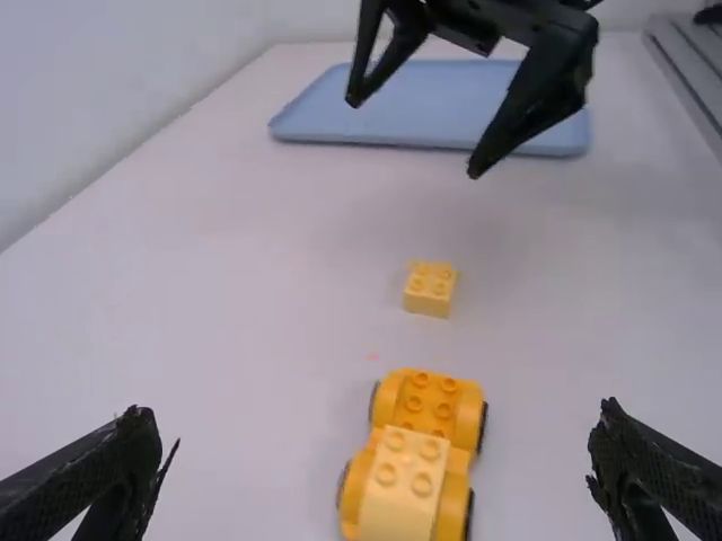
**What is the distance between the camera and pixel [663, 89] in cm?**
55.9

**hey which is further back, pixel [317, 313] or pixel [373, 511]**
pixel [317, 313]

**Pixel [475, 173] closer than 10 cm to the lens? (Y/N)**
N

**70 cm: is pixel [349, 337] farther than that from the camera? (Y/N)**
N

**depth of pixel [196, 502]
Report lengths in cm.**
23.0

